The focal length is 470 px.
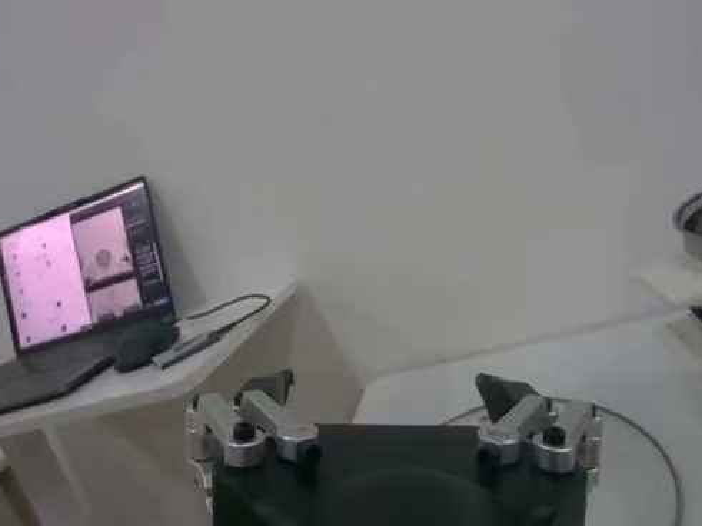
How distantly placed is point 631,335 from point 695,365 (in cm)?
34.3

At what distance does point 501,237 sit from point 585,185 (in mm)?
140

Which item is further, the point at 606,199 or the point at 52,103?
the point at 52,103

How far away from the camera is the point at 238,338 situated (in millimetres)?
598

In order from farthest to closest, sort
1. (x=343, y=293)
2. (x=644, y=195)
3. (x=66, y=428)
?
(x=66, y=428)
(x=343, y=293)
(x=644, y=195)

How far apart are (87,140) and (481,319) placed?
0.772 metres

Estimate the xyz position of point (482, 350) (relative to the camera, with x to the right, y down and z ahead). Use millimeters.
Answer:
(215, 143, 760)

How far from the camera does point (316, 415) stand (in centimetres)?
86.5

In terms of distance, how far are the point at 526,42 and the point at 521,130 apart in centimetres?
11.9

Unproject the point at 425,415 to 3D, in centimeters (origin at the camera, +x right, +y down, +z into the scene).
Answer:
(10.4, 21.2, 65.1)

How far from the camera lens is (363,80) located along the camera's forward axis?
28.45 inches

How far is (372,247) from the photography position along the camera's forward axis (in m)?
0.777

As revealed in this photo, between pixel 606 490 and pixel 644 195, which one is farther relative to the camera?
pixel 644 195

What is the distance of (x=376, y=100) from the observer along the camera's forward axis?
72.4 centimetres

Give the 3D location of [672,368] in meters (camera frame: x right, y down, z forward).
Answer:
(0.390, 0.127, 0.553)

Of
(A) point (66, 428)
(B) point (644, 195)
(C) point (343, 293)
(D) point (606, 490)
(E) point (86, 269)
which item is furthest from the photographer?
(A) point (66, 428)

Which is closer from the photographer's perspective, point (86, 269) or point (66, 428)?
point (86, 269)

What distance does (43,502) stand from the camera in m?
1.093

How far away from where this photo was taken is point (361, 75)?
2.367 feet

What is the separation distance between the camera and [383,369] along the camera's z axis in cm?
81.4

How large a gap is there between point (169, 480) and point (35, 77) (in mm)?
825

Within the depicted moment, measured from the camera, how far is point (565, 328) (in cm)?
71.9

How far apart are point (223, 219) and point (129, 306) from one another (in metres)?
0.231
